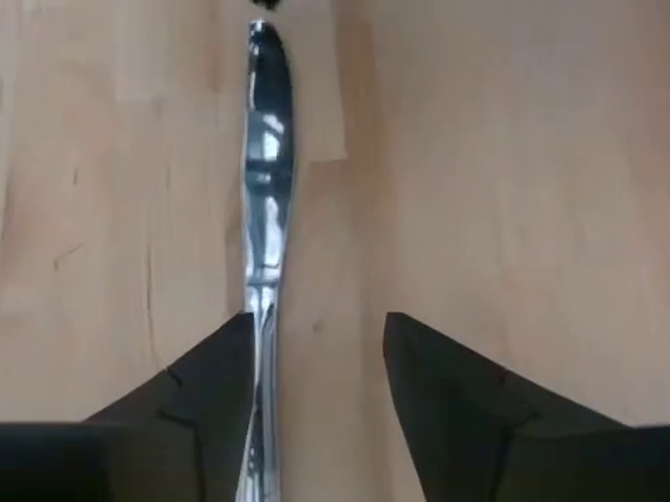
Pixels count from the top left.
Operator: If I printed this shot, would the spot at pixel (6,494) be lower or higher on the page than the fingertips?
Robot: Lower.
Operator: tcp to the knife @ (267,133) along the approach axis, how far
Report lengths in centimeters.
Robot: 8 centimeters.
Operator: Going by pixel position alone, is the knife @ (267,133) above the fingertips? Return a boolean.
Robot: True.
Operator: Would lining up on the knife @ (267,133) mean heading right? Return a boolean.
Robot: False
